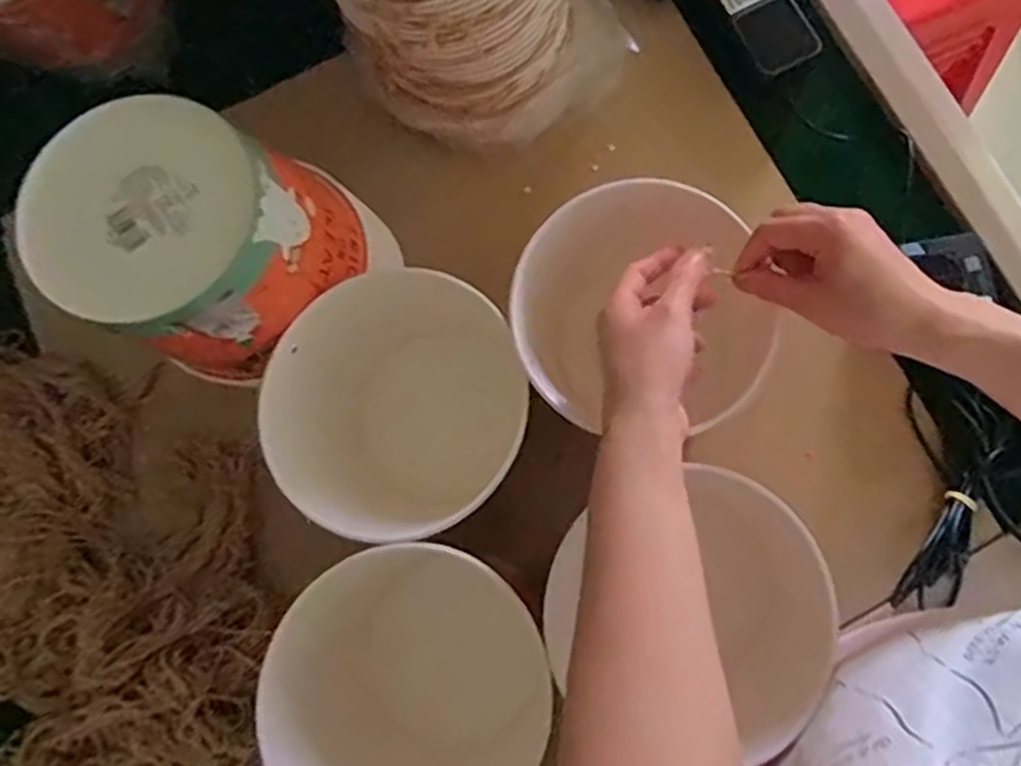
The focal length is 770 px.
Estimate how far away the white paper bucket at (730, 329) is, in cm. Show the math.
Edges: (508, 313), (778, 313)
True span: about 18.6 cm
Span in pixels = 778 - 508 = 270 px
Depth = focal length * true span / span in pixels = 770 * 18.6 / 270 = 53.0 cm
